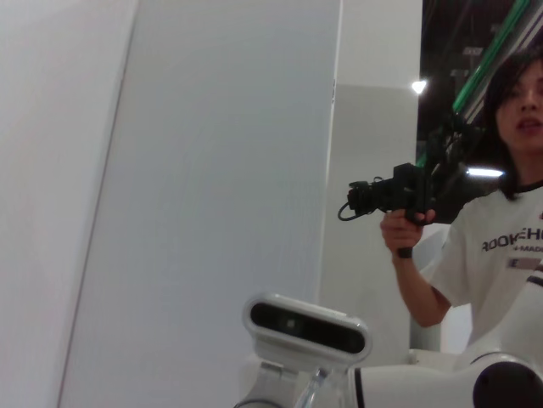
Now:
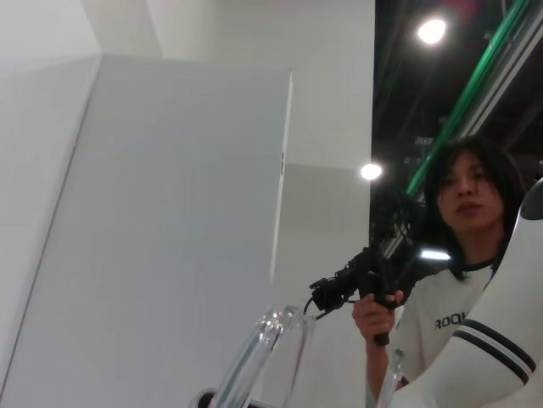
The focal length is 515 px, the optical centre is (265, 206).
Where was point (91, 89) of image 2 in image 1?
[133, 18]
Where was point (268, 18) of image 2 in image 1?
out of view
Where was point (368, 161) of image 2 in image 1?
[416, 78]
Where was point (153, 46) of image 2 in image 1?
out of view
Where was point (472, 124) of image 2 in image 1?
[527, 32]
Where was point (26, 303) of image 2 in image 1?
[90, 238]
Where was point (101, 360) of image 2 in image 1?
[164, 291]
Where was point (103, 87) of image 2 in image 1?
[145, 15]
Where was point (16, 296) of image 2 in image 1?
[80, 231]
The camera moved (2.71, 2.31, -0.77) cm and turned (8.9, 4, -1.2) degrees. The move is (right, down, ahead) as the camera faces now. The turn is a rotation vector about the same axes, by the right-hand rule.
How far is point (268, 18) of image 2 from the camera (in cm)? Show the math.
Same point in image 1: out of view, so can't triangulate
Depth ≈ 248.8 cm
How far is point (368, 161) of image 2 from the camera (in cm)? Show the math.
Same point in image 1: (416, 78)
Lens distortion: small
With the camera's turn undone = (416, 78) rotated by (-8.9, -4, 1.2) degrees = (376, 165)
Disparity in x = 376 - 368 = 8 px, too small to triangulate
Depth ≈ 212.8 cm
